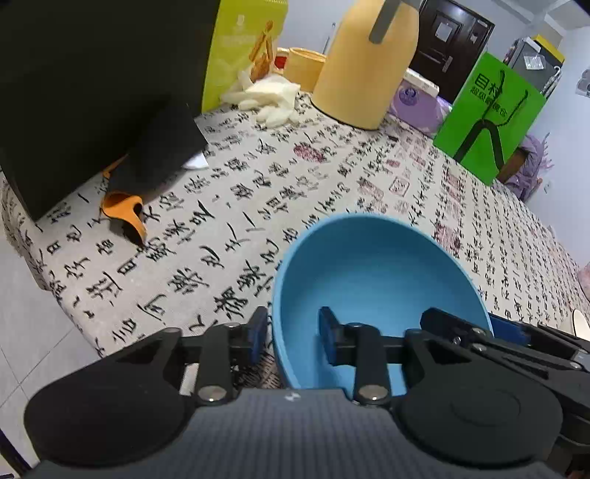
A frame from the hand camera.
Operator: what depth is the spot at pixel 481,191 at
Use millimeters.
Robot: 487 millimeters
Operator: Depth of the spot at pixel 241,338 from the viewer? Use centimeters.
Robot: 10.0 centimeters
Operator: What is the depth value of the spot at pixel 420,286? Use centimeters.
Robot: 18.5 centimeters
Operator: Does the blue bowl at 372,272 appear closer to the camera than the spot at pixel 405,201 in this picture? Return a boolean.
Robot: True
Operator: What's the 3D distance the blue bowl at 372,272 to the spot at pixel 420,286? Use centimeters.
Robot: 3.9 centimeters
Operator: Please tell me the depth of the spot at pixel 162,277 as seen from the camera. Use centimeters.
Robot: 18.6 centimeters
